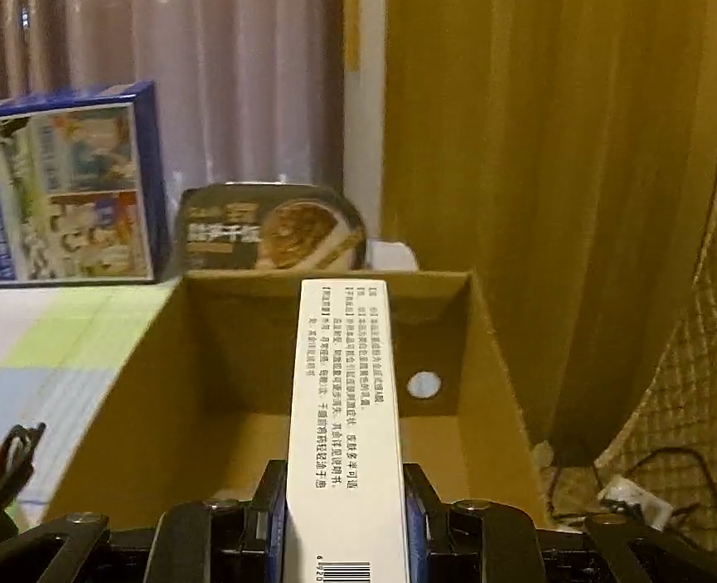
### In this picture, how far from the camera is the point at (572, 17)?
0.696 m.

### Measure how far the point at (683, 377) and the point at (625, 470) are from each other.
0.195 m.

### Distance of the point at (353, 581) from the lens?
0.103 m.

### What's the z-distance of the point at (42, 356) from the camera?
0.569 m.

